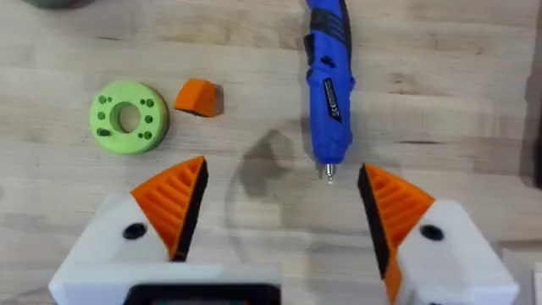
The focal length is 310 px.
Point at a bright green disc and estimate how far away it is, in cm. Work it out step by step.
Location: (123, 93)
Endpoints: (90, 117), (168, 117)
Apparent size = 168 - 90 = 78 px
Real size ~ 9.2 cm
Distance from the camera = focal length * real size / apparent size = 310 * 9.2 / 78 = 36.6 cm
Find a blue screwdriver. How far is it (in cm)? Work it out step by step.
Location: (328, 41)
Endpoints: (310, 92), (352, 89)
Apparent size = sqrt((352 - 310)**2 + (92 - 89)**2) = 42 px
Real size ~ 4.9 cm
Distance from the camera = focal length * real size / apparent size = 310 * 4.9 / 42 = 36.2 cm
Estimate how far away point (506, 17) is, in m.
0.377
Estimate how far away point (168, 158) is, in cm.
39.0
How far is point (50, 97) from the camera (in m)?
0.392
